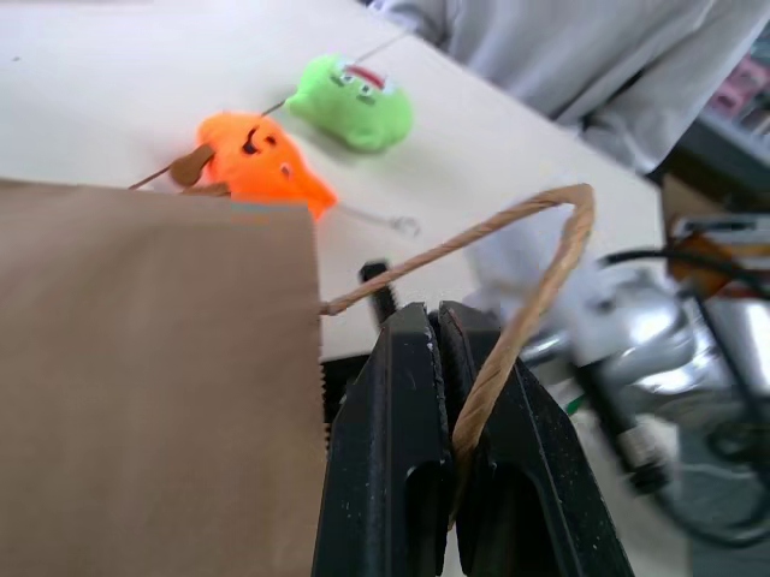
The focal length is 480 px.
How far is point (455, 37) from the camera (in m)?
0.72
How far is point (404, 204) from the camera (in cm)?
37.7
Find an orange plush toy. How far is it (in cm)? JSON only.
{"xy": [247, 155], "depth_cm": 26.8}
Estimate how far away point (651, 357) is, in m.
0.19
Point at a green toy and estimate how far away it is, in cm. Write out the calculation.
Location: (349, 101)
Endpoints: (303, 74), (406, 134)
Apparent size = sqrt((406 - 303)**2 + (134 - 74)**2) = 119 px
Actual size ~ 9.4 cm
Distance from the camera = focal length * actual size / apparent size = 480 * 9.4 / 119 = 37.9 cm
